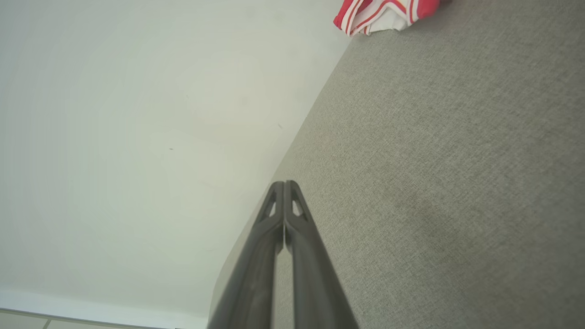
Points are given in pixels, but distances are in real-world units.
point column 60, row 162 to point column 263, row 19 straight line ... 26 inches
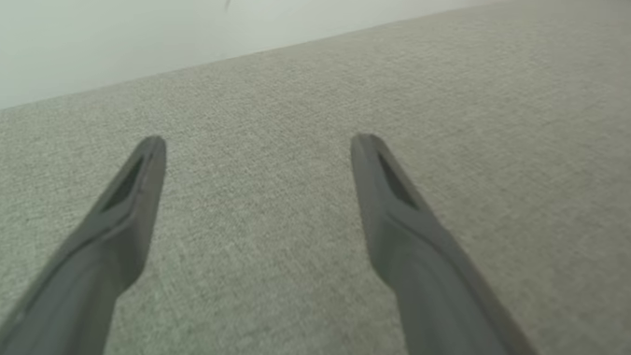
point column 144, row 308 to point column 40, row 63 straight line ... 14 inches
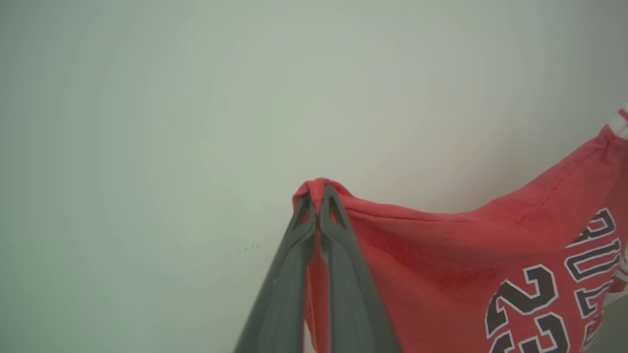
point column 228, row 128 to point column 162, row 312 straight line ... 8 inches
